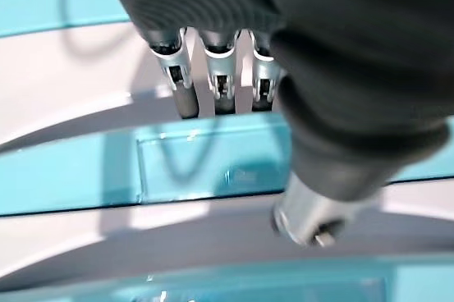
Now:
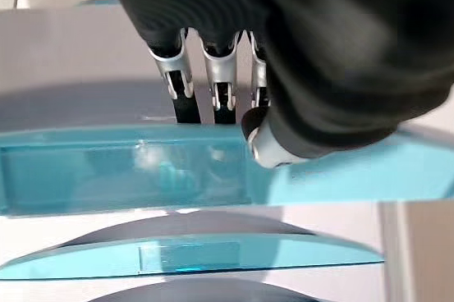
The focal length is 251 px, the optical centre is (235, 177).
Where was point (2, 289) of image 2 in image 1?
out of view
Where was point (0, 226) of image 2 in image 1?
out of view
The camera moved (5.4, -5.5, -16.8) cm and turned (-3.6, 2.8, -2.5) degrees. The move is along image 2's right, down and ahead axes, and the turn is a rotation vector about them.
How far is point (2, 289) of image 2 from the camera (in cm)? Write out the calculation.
Same point in image 1: out of view, so can't triangulate
Depth ~ 21.8 cm
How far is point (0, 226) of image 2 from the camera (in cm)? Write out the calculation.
Same point in image 1: out of view, so can't triangulate
Depth ~ 22.4 cm
